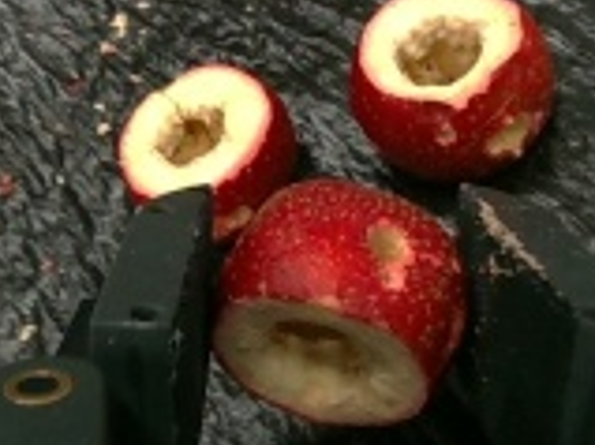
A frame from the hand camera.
<question>What's the distance from my viewpoint to pixel (450, 304)? Use a full sentence.</question>
<answer>In this image, the depth of pixel (450, 304) is roughly 8.7 cm.</answer>
<question>Estimate how far from the lens the cored red fruit at (342, 293) is. Use a full sentence.</question>
<answer>From the lens, the cored red fruit at (342, 293) is about 8.1 cm away.</answer>
<question>If I drew a straight line from pixel (450, 304) to the cored red fruit at (342, 293), how long would it be? Use a full sentence.</question>
<answer>The segment joining pixel (450, 304) and the cored red fruit at (342, 293) has a length of 1.3 cm.</answer>
<question>What's the depth to pixel (435, 95)? Use a full sentence.</question>
<answer>The distance between the lens and pixel (435, 95) is 11.8 cm.</answer>
<question>Does pixel (327, 327) sit beyond the 6.6 cm mark from the camera? Write 1 for yes and 0 for no.</question>
<answer>1</answer>
